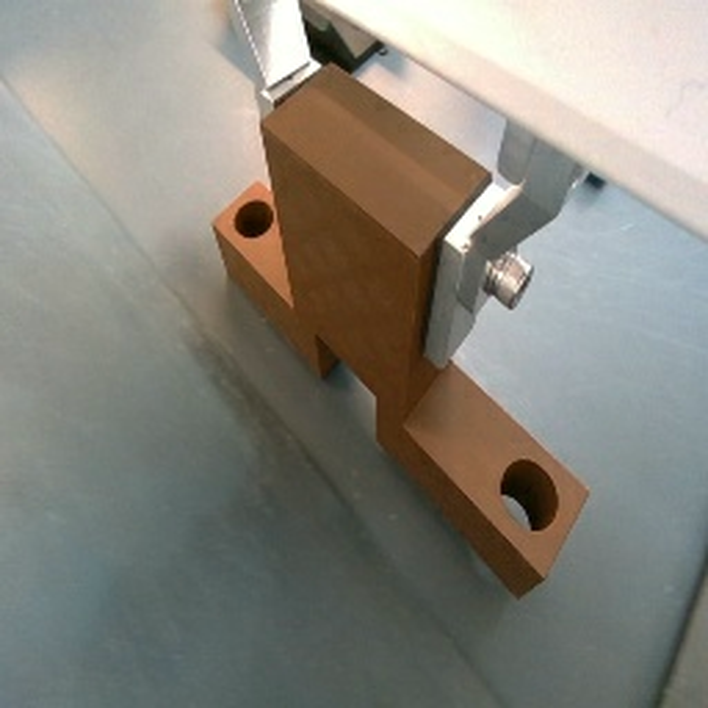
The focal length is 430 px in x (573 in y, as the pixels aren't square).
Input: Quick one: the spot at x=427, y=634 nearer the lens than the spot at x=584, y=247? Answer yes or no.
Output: yes
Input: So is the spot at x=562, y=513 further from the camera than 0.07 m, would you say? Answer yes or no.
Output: yes
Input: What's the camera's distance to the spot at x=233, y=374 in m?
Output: roughly 0.192 m
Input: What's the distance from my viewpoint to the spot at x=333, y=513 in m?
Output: roughly 0.169 m
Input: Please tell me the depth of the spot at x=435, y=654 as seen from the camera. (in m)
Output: roughly 0.152 m
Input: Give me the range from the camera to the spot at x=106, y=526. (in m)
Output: roughly 0.153 m
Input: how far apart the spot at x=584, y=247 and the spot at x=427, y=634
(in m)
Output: roughly 0.183 m
